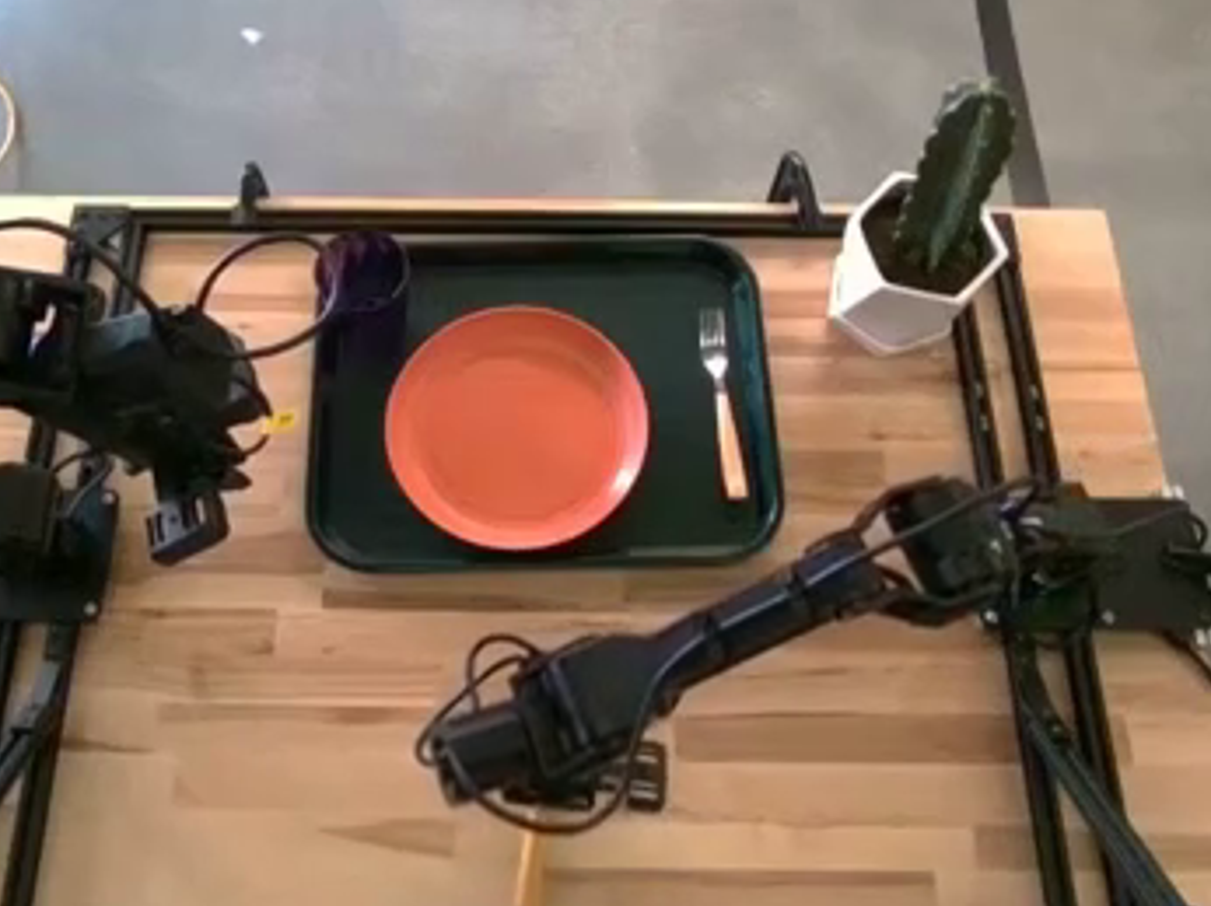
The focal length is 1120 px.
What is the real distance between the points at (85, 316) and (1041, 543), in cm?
67.7
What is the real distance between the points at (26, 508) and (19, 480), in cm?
2.4
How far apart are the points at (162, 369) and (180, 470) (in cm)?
14.3
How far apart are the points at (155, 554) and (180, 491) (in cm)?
4.4
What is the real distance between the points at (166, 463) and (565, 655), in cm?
30.1
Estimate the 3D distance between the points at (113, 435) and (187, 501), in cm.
6.4
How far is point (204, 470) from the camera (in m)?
0.754
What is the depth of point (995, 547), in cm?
71.7
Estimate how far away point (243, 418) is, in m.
0.747
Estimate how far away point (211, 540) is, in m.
0.732
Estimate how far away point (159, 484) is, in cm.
76.6
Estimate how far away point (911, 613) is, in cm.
70.8
